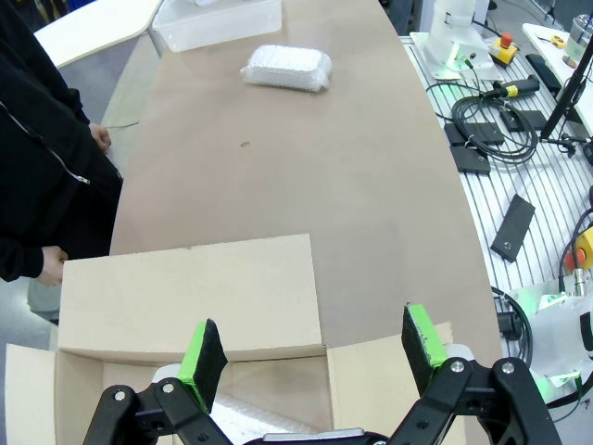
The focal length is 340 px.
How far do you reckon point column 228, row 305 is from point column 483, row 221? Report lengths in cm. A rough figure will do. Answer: Roughly 55 cm in a straight line.
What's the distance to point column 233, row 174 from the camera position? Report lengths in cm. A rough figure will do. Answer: It's roughly 55 cm from the lens.
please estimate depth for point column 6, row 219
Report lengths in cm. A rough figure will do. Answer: About 47 cm from the camera.
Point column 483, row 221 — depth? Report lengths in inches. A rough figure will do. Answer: Estimated at 24 in.
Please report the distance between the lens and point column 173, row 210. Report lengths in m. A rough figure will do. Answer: That's 0.54 m.
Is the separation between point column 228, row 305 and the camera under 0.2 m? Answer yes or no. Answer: no
